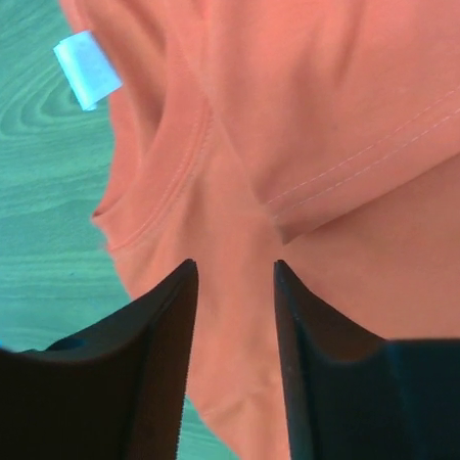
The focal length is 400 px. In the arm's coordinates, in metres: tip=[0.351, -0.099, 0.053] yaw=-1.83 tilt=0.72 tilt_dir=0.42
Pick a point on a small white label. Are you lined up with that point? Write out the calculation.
Small white label: pixel (87, 69)
Where the gripper would land if lowered vertically: (275, 233)
Offset right in the picture ≈ -0.072 m
Offset up in the picture ≈ 0.070 m
Picture right, in the arm's axes = (cos(yaw), sin(yaw)) = (cos(-1.83), sin(-1.83)) = (-0.256, -0.967)
Picture up, in the arm's axes = (-sin(yaw), cos(yaw)) = (0.967, -0.256)
Move = offset right · picture right + offset up · picture up = -0.072 · (-0.256, -0.967) + 0.070 · (0.967, -0.256) = (0.086, 0.052) m
New position = tip + move = (0.351, -0.099) + (0.086, 0.052) = (0.437, -0.047) m
Distance to move = √(0.086² + 0.052²) = 0.100 m
Lined up (within 0.02 m)? 0.100 ≥ 0.02, so no
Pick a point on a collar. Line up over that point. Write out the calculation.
Collar: pixel (161, 164)
Where the gripper would land if lowered vertically: (275, 233)
Offset right in the picture ≈ -0.056 m
Offset up in the picture ≈ 0.028 m
Picture right, in the arm's axes = (cos(yaw), sin(yaw)) = (cos(-1.83), sin(-1.83)) = (-0.256, -0.967)
Picture up, in the arm's axes = (-sin(yaw), cos(yaw)) = (0.967, -0.256)
Move = offset right · picture right + offset up · picture up = -0.056 · (-0.256, -0.967) + 0.028 · (0.967, -0.256) = (0.041, 0.047) m
New position = tip + move = (0.351, -0.099) + (0.041, 0.047) = (0.392, -0.052) m
Distance to move = √(0.041² + 0.047²) = 0.062 m
Lined up before the move (within 0.02 m)? 0.062 ≥ 0.02, so no
